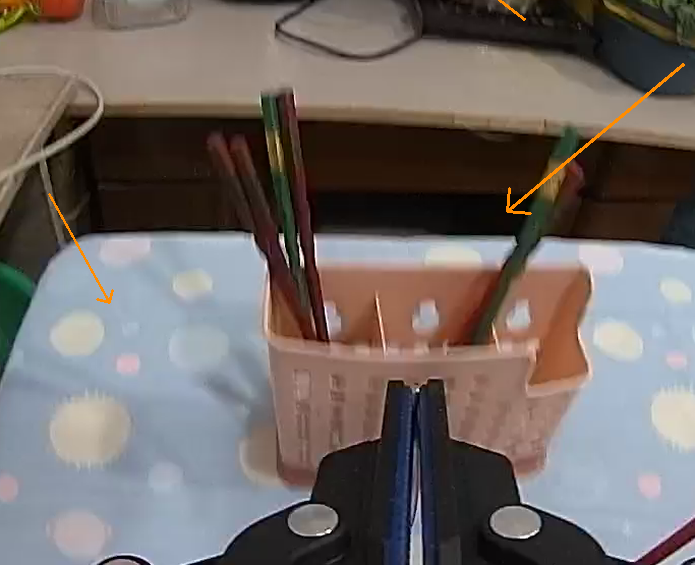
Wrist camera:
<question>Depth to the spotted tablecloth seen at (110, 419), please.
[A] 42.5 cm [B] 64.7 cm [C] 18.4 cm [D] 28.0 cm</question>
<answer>A</answer>
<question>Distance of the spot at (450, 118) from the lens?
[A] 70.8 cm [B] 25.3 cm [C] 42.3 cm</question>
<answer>A</answer>
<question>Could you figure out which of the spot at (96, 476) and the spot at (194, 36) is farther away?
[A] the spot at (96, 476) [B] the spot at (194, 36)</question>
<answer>B</answer>
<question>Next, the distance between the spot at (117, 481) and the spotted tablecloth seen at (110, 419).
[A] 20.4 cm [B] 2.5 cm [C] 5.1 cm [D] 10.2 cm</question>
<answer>C</answer>
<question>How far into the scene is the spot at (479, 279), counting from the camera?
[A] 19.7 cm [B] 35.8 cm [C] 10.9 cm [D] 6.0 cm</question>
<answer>B</answer>
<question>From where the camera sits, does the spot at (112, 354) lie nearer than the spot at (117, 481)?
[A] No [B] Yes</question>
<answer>A</answer>
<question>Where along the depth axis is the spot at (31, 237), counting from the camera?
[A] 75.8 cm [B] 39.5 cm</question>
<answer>A</answer>
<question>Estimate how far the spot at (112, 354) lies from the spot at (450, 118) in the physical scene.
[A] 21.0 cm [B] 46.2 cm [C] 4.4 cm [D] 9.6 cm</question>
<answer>B</answer>
